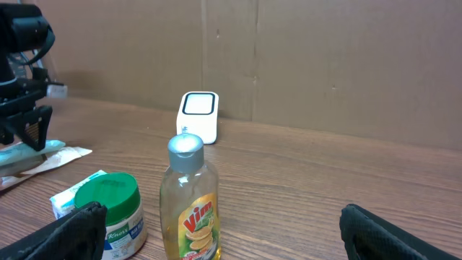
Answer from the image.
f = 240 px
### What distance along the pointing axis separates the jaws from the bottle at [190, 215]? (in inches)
3.5 inches

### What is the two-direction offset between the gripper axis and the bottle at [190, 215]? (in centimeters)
Left 3.6 centimeters and down 8.8 centimeters

